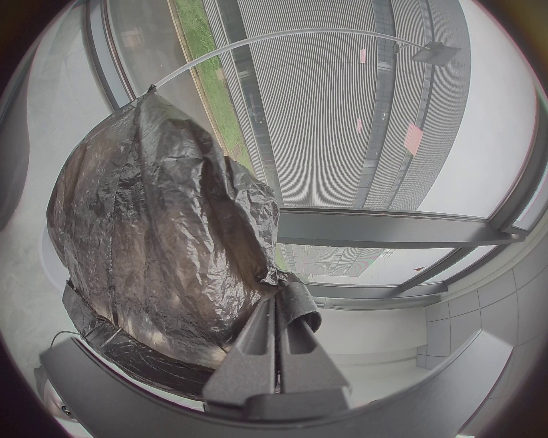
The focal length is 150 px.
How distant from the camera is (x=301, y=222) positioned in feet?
2.22

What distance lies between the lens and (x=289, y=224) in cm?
68.3

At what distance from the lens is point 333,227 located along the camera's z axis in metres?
0.63
